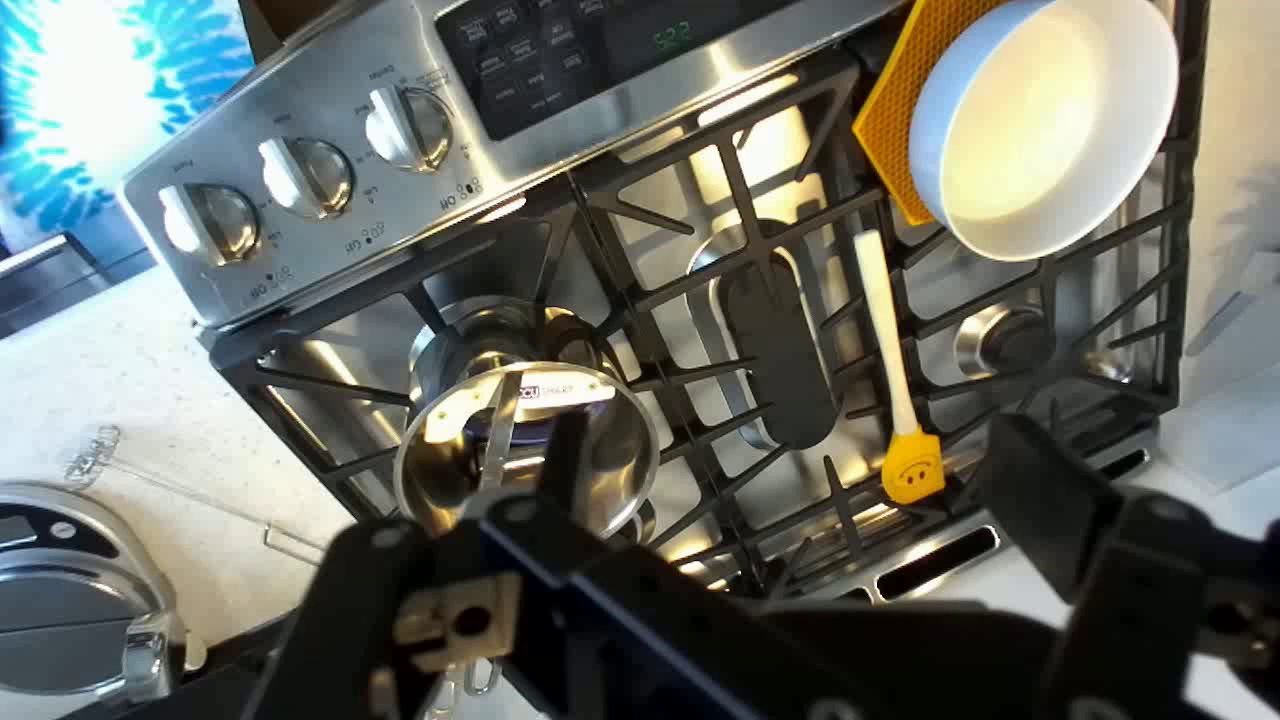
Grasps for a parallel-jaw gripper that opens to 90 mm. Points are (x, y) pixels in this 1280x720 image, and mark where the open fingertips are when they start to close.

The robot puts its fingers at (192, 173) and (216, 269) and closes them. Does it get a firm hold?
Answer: Yes

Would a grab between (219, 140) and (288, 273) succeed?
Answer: No

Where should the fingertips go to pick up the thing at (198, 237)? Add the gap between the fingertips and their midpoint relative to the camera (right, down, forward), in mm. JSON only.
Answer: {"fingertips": [[170, 154], [241, 287]], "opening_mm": 89, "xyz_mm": [-278, -88, 466]}

